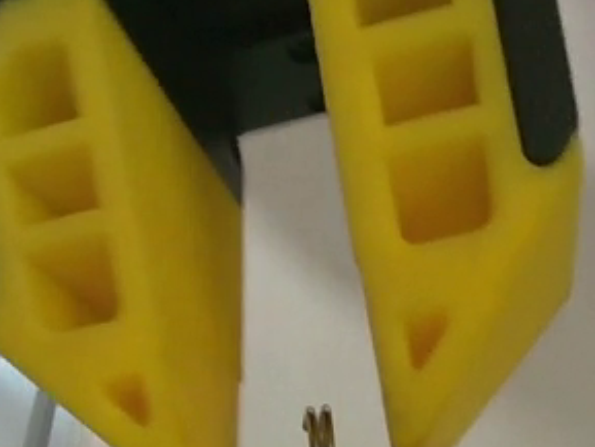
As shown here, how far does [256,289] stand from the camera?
365 mm

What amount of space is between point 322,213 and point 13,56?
0.967ft

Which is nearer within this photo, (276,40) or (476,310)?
(476,310)

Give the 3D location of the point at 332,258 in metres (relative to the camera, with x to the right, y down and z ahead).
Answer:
(0.016, 0.017, 0.374)

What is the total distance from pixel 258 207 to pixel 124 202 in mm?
300

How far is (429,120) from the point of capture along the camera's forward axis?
0.09 metres

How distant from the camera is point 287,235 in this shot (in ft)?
1.25

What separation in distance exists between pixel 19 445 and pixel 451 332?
0.28m

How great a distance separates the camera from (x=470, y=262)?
0.08 meters

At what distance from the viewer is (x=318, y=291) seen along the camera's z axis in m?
0.36

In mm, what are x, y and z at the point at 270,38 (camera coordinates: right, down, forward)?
(-4, -31, 139)

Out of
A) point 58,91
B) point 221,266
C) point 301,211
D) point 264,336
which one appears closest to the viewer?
point 58,91

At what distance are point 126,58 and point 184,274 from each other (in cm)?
2.9

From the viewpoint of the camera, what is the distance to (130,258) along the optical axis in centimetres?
9.3

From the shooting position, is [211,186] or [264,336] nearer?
[211,186]

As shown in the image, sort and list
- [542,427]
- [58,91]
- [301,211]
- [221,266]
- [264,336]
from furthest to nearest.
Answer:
[301,211] > [264,336] > [542,427] > [221,266] > [58,91]

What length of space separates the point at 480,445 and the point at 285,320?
9.9cm

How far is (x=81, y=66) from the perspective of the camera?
0.322ft

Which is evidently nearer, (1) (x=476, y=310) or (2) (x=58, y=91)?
(1) (x=476, y=310)

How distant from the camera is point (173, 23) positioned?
133 mm

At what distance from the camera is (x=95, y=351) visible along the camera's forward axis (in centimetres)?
9.1

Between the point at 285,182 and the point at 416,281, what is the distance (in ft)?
1.05

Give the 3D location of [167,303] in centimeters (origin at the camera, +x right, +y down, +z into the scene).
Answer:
(-1.5, 1.0, 9.6)
